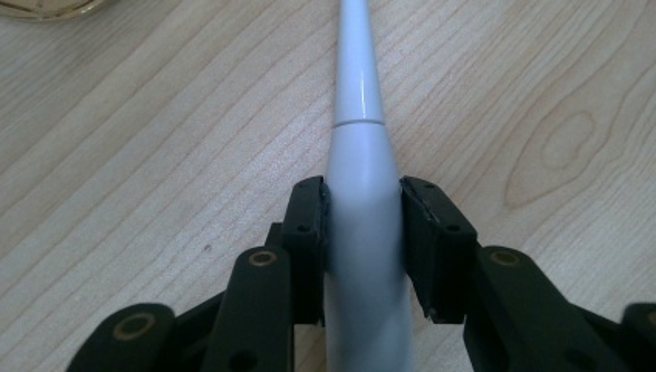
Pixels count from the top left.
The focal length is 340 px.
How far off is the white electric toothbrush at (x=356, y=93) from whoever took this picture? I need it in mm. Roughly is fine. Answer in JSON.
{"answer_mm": 88}
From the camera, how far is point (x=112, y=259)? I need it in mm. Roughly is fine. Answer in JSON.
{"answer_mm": 110}
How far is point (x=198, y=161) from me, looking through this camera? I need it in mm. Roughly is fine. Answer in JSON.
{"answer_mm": 113}
